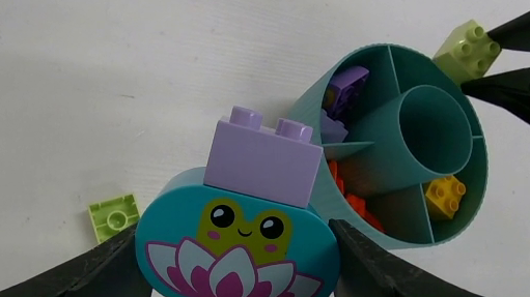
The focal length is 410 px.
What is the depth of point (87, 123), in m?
0.30
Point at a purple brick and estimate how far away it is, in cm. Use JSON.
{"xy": [255, 159], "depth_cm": 11.5}
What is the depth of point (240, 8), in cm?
36.9
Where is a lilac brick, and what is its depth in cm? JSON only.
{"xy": [333, 131], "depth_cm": 29.0}
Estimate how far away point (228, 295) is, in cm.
12.5
